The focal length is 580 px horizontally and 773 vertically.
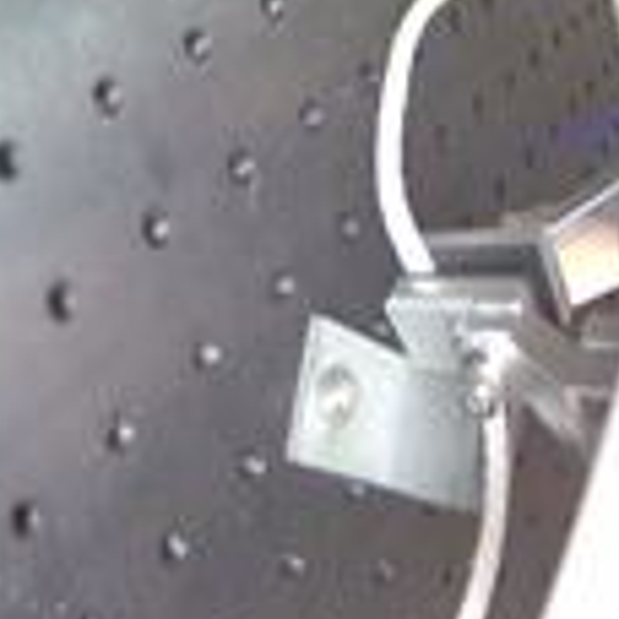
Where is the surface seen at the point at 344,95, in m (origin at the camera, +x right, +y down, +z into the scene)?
(0.010, -0.044, 0.155)

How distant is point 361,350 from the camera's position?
0.508 feet

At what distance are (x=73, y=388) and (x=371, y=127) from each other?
3.83 inches

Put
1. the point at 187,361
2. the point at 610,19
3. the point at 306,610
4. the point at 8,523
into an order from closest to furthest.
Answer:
the point at 8,523, the point at 187,361, the point at 306,610, the point at 610,19

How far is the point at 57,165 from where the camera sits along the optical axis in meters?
0.109

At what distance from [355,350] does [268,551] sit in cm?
4.6

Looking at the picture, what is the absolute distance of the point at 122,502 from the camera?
4.65 inches

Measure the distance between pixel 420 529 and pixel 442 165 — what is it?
87 millimetres

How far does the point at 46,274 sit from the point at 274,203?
57 mm

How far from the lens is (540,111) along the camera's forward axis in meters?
0.220

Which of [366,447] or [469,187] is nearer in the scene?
[366,447]

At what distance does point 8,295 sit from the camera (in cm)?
10.4

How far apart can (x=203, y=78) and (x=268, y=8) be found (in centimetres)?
2.8

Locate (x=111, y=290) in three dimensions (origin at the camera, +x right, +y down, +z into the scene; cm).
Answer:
(-4.2, -0.3, 11.7)

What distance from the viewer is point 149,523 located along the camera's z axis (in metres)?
0.122

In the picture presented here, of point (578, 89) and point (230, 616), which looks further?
point (578, 89)

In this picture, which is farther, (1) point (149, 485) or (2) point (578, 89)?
(2) point (578, 89)

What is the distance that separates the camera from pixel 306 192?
14.8 centimetres

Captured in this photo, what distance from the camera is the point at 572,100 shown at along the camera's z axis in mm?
239

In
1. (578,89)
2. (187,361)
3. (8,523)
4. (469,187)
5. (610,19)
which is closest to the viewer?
(8,523)

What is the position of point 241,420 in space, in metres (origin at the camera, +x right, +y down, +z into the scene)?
(-0.016, 0.020, 0.136)

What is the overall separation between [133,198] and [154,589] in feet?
0.216

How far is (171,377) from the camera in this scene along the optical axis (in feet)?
0.411
